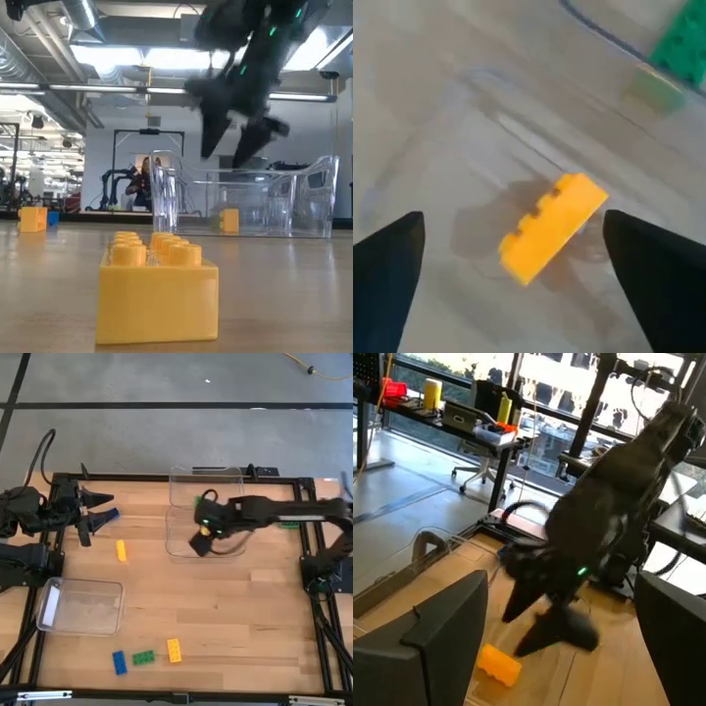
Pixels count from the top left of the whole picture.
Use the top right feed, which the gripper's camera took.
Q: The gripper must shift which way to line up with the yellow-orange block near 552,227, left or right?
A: right
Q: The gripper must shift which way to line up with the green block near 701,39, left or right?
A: right
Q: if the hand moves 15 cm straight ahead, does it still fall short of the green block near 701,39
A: No.
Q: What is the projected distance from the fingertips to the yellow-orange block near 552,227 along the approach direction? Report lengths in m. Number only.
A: 0.034
